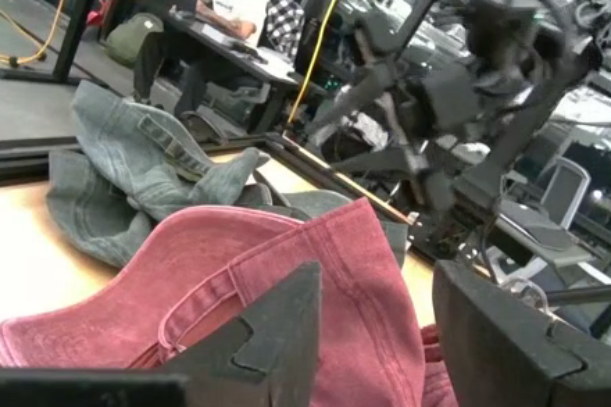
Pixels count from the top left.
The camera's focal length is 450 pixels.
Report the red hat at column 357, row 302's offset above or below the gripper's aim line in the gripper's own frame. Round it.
For the arm to point straight at the red hat at column 357, row 302, its up/down shift in gripper coordinates is 3 in down.

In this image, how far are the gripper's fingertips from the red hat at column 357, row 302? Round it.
Measured at the fingertips, my distance to the red hat at column 357, row 302 is 6 in.

